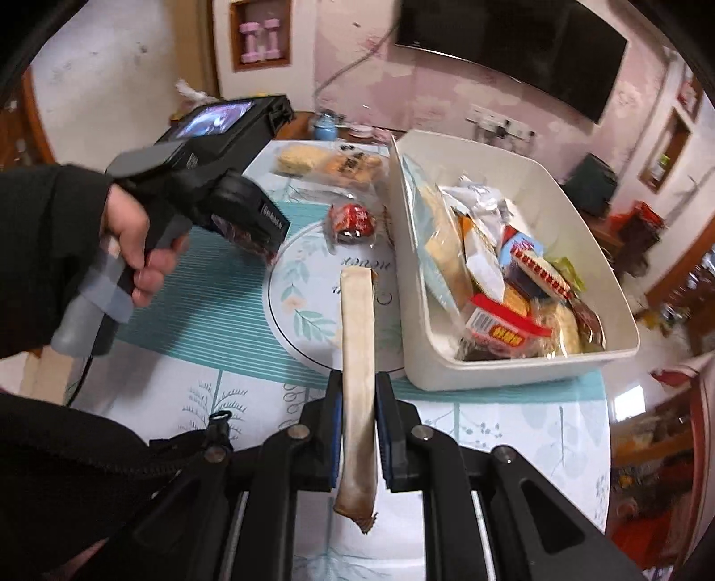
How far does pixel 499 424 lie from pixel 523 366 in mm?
92

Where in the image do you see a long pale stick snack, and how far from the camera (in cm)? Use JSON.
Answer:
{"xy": [358, 358], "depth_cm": 11.2}

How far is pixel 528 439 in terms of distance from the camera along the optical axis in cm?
19.7

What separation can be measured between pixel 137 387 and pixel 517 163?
560 millimetres

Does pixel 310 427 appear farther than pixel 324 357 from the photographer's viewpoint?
No

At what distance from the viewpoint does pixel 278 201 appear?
33.6cm

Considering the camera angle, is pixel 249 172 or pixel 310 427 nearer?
pixel 310 427

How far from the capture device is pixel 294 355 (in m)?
0.231

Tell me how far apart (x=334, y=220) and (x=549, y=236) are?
11.65 inches

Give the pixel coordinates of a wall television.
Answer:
(514, 45)

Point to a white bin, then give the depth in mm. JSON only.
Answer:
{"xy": [514, 371], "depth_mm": 160}

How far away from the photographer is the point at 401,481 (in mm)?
65

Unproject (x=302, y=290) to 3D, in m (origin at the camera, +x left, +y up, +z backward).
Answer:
(0.055, 0.017, -0.266)

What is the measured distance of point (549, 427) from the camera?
203 millimetres

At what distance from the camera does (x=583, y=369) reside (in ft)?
0.603

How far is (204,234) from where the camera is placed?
298mm

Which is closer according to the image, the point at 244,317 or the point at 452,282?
the point at 452,282

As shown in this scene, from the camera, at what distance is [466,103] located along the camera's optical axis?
0.942m

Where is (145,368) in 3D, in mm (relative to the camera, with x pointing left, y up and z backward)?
(212, -60, -207)

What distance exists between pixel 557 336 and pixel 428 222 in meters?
0.149
